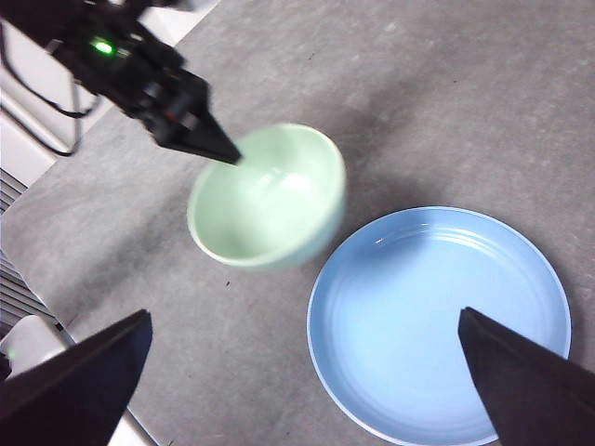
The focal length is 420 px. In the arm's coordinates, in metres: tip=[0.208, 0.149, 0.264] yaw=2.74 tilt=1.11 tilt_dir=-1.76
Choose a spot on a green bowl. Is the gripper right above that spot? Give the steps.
Green bowl: at (269, 199)
Going straight down, the gripper lands: below the image
Error right in the image ~ -0.107 m
Error up in the image ~ 0.225 m
Image right, in the arm's axes = (cos(yaw), sin(yaw)) = (cos(2.74), sin(2.74)) = (-0.920, 0.391)
Image up, in the arm's axes = (-sin(yaw), cos(yaw)) = (-0.391, -0.920)
Move = error right * image right + error up * image up = -0.107 * (-0.920, 0.391) + 0.225 * (-0.391, -0.920) = (0.010, -0.249) m
Target = tip + move = (0.208, 0.149) + (0.010, -0.249) = (0.218, -0.100) m
Distance to move = sqrt(0.010**2 + (-0.249)**2) = 0.249 m
Lined up (within 0.02 m)? 0.249 >= 0.02, so no
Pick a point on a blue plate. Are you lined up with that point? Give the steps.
Blue plate: at (437, 320)
Going straight down, the gripper lands: below the image
Error right in the image ~ 0.022 m
Error up in the image ~ 0.105 m
Image right, in the arm's axes = (cos(yaw), sin(yaw)) = (cos(2.74), sin(2.74)) = (-0.920, 0.391)
Image up, in the arm's axes = (-sin(yaw), cos(yaw)) = (-0.391, -0.920)
Move = error right * image right + error up * image up = 0.022 * (-0.920, 0.391) + 0.105 * (-0.391, -0.920) = (-0.061, -0.088) m
Target = tip + move = (0.208, 0.149) + (-0.061, -0.088) = (0.147, 0.061) m
Distance to move = sqrt((-0.061)**2 + (-0.088)**2) = 0.107 m
Lined up (within 0.02 m)? 0.107 >= 0.02, so no
